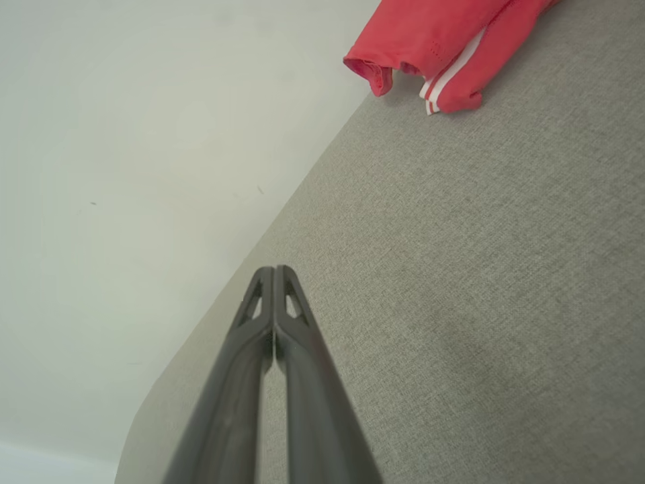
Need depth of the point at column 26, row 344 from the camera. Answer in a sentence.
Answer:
The camera's distance to the point at column 26, row 344 comes out to 71.1 cm.
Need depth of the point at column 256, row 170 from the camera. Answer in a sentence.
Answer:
The camera's distance to the point at column 256, row 170 comes out to 59.2 cm.
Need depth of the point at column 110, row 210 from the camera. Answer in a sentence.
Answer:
The camera's distance to the point at column 110, row 210 comes out to 58.1 cm.
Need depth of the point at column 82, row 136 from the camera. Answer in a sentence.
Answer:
The camera's distance to the point at column 82, row 136 comes out to 50.5 cm.
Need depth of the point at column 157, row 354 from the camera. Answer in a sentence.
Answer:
The camera's distance to the point at column 157, row 354 comes out to 80.2 cm.
